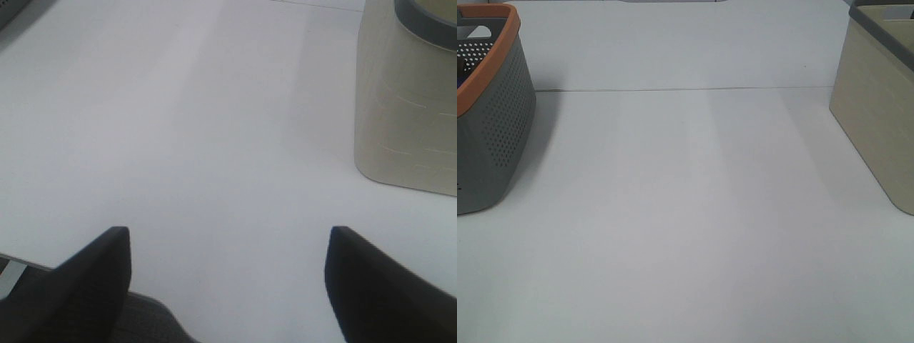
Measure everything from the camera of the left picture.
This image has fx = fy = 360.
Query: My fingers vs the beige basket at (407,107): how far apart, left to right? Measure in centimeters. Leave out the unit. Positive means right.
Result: +16.2
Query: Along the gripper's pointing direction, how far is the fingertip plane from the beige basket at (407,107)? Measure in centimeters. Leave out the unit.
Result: 20.9
